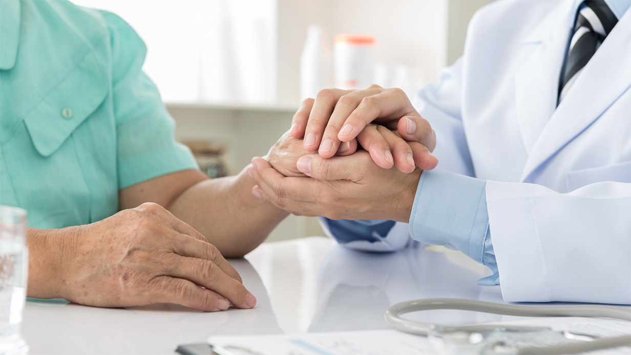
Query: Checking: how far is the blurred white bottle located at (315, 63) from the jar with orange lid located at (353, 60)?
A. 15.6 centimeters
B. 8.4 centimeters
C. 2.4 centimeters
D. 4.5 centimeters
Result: B
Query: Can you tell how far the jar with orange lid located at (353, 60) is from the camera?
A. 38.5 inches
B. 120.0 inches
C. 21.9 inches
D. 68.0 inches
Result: D
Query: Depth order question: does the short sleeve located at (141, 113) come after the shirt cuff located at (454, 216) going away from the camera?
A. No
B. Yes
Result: B
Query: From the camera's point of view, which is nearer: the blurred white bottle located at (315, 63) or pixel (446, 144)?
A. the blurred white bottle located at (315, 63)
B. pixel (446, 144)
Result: B
